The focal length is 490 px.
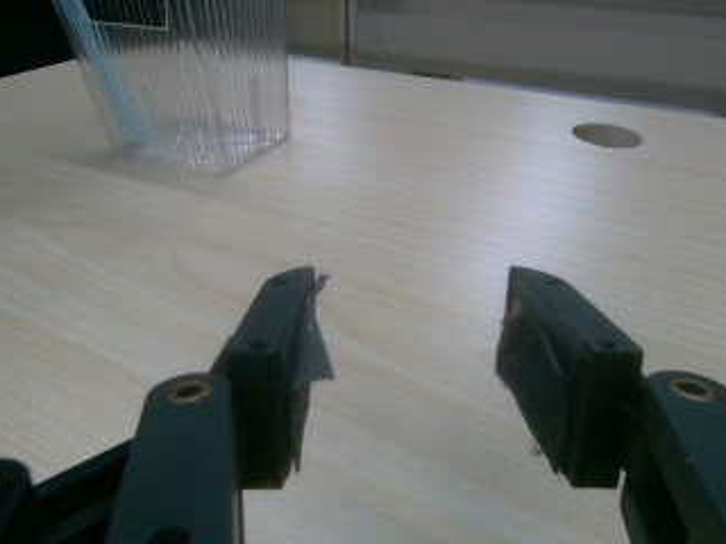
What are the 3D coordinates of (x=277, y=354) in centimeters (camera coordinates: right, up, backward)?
(-1.2, -1.2, -7.0)

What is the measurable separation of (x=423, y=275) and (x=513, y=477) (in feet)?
0.333

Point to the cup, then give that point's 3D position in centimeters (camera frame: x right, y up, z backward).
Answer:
[193,78], at (-9.3, 10.7, -27.2)

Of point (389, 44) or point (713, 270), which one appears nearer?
point (713, 270)

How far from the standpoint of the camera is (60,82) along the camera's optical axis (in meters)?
0.465

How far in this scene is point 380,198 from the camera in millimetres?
287

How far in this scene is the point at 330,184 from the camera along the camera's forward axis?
0.300 metres

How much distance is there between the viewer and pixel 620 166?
32.2 cm

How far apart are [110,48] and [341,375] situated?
242 millimetres

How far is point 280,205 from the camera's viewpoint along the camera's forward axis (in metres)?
0.280

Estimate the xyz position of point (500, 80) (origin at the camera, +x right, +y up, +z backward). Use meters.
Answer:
(0.426, 0.596, -1.523)

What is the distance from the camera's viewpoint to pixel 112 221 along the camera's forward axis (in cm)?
26.6

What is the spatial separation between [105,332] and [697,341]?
0.237 meters

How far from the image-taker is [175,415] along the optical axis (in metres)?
0.061

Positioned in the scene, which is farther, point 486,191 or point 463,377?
point 486,191

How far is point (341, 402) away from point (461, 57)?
62.16 inches

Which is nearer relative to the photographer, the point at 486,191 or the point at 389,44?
the point at 486,191

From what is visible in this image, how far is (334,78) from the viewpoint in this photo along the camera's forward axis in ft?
1.563
